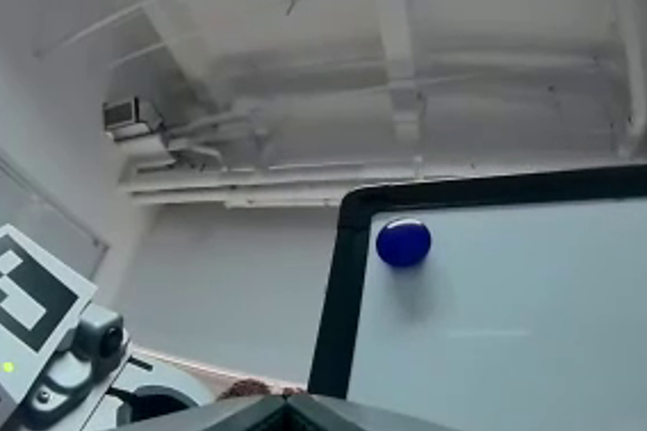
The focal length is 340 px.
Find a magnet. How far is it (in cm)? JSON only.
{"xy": [402, 247], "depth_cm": 17.8}
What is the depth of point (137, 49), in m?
2.342
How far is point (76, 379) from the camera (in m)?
0.140
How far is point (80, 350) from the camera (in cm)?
15.5
